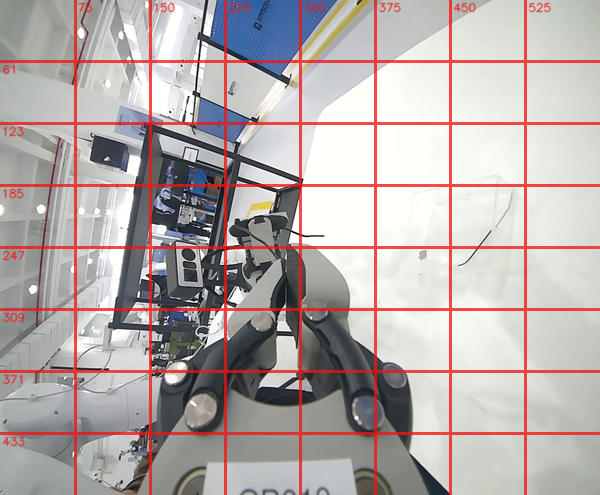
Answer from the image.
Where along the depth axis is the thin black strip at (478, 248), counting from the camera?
The depth is 24.4 cm.
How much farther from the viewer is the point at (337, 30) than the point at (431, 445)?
Estimated 171.8 cm.
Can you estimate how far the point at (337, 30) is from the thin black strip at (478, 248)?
I get 258.9 cm.
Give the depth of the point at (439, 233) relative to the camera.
Approximately 28.7 cm.
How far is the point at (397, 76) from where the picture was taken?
It's about 40.9 cm away.
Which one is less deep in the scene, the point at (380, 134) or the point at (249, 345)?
Going with the point at (249, 345).
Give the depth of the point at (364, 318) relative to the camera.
The camera is 37.5 cm from the point at (364, 318).
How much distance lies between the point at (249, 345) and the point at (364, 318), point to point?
I'd say 34.0 cm.
